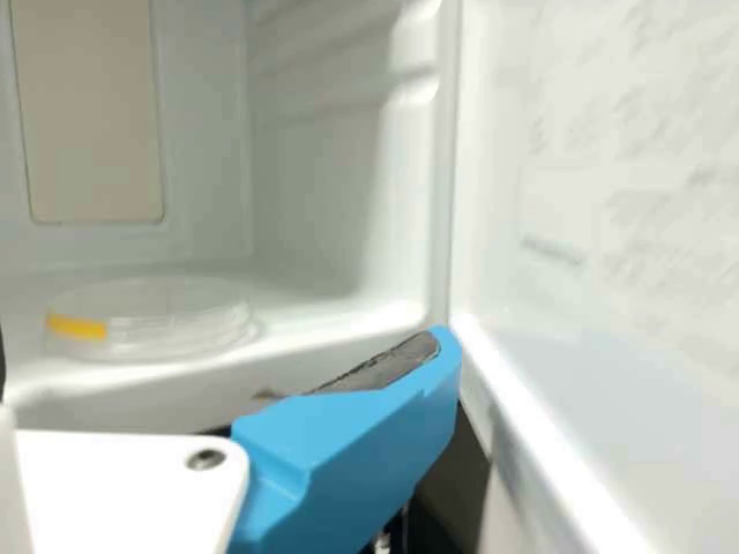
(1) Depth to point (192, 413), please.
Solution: The camera is 0.227 m from point (192, 413).
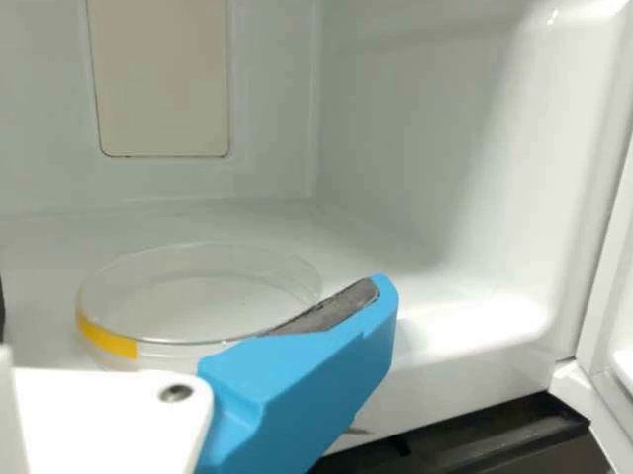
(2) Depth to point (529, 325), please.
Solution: The camera is 0.170 m from point (529, 325).
